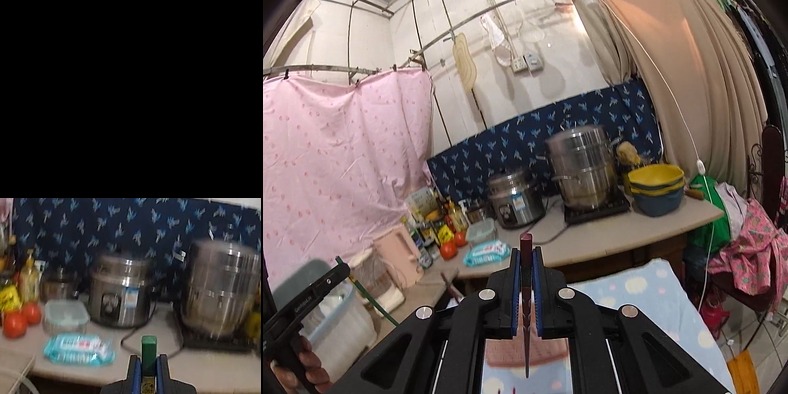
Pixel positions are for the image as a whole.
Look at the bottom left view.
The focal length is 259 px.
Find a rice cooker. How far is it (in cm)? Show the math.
Position in the image: (120, 290)
Opposite edges: (117, 328), (126, 253)
Apparent span = sqrt((126 - 117)^2 + (328 - 253)^2) = 76 px
Actual span ≈ 26.9 cm
Depth = focal length * actual span / apparent span = 259 * 26.9 / 76 = 91.7 cm
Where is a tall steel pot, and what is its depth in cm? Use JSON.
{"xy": [221, 282], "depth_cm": 82.1}
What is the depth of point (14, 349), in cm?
69.2
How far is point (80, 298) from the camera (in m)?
1.120
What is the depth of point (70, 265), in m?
1.189
